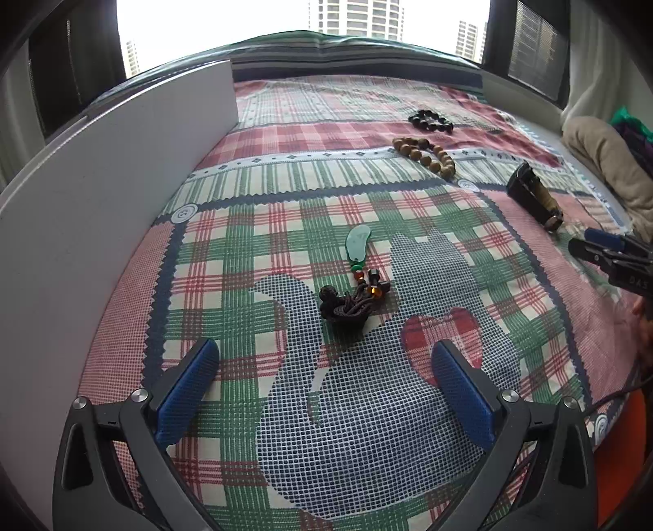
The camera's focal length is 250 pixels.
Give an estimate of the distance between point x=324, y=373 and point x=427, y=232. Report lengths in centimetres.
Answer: 11.2 cm
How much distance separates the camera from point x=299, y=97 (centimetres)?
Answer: 37.1 cm
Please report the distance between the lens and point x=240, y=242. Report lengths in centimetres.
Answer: 14.8 cm
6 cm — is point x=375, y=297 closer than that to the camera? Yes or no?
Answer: No
